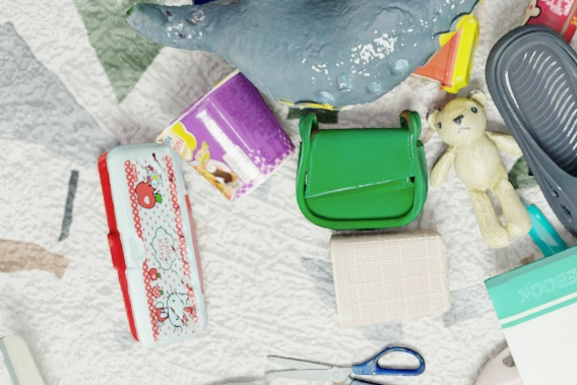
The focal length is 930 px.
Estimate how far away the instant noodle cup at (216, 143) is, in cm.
91.1
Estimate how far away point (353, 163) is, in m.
0.893
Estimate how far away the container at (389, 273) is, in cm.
93.0
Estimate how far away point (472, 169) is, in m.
0.892
